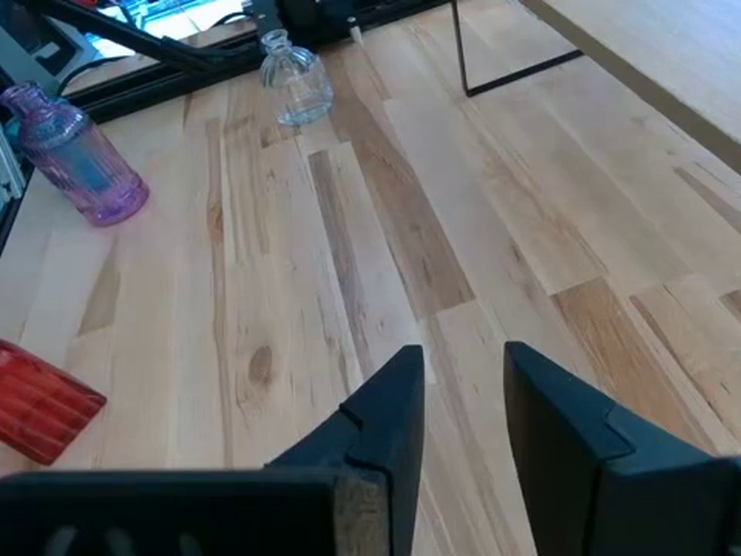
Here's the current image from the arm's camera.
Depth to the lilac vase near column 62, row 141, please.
About 42.5 cm.
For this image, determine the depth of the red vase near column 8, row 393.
About 29.7 cm.
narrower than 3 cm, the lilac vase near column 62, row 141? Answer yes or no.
No.
